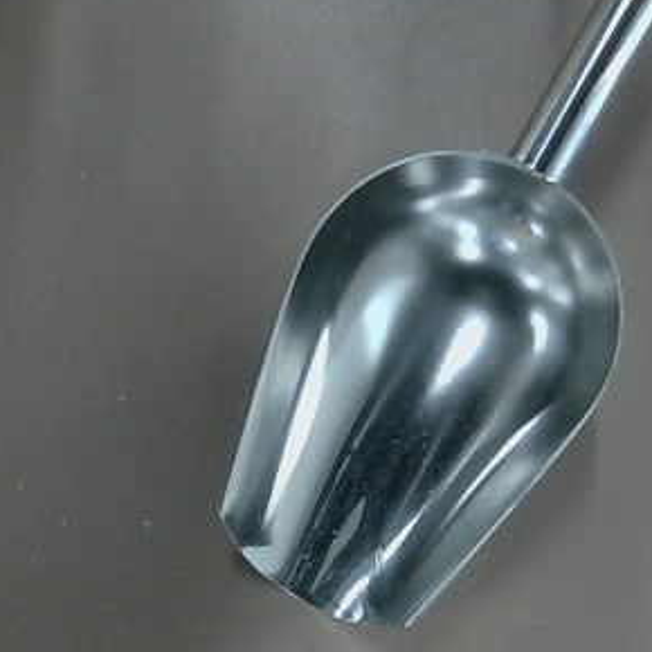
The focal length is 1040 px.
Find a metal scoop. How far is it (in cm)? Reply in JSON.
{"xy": [448, 324], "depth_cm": 31.7}
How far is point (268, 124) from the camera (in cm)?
34.8
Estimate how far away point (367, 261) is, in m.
0.31
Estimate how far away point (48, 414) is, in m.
0.34
